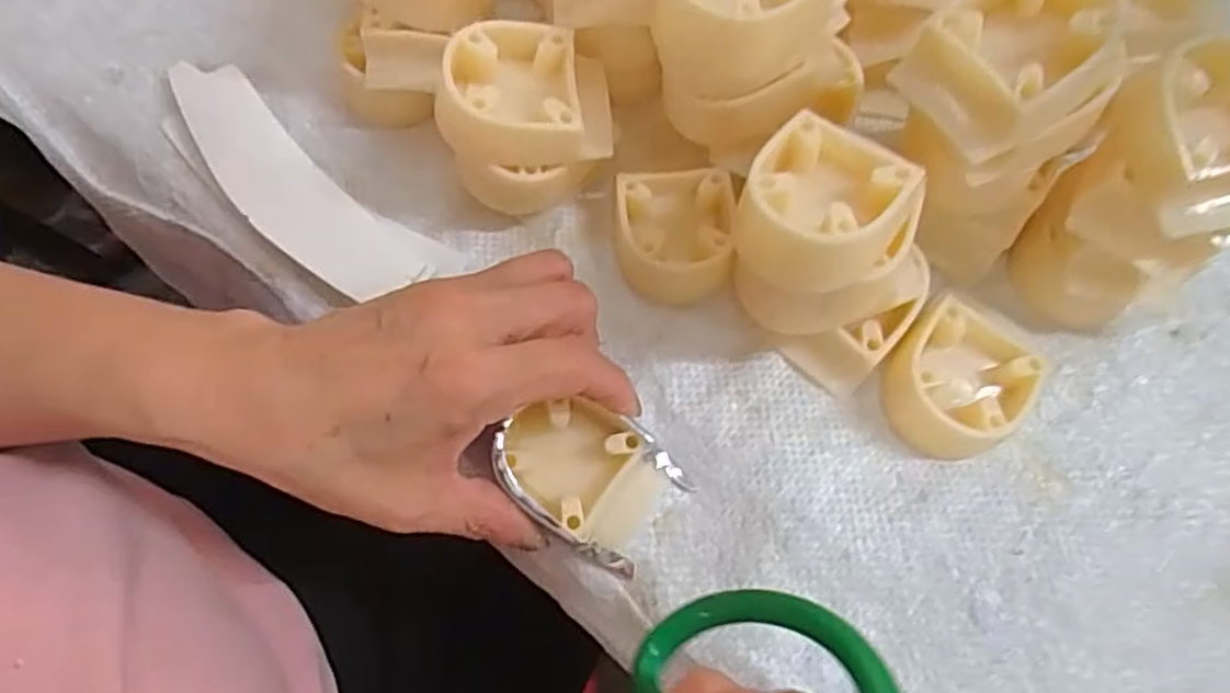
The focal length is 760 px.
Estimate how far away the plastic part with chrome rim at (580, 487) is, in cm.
26.7
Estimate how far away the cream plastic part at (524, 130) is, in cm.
29.0
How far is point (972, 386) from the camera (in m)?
0.270
